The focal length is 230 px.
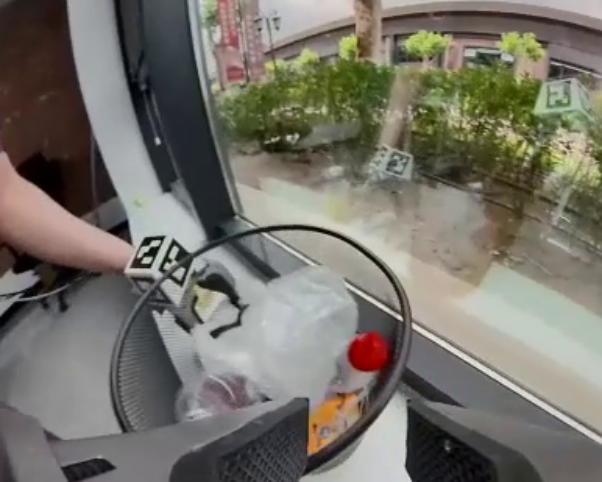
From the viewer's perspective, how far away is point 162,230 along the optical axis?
37.60 inches

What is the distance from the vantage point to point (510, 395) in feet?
0.627

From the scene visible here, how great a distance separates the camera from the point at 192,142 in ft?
2.187

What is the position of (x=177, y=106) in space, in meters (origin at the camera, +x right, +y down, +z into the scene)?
(-0.339, -0.365, 0.601)

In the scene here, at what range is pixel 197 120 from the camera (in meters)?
0.648

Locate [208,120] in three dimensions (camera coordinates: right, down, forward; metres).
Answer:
(-0.271, -0.347, 0.664)

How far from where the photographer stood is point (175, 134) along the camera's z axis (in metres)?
0.631

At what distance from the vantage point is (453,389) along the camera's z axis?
22.8 centimetres

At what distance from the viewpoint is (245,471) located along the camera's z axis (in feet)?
0.183

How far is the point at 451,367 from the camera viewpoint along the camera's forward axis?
0.254 meters

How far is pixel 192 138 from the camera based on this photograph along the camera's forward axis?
0.660 metres

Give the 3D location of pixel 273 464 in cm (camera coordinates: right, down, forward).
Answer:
(-1.5, 8.6, 6.8)
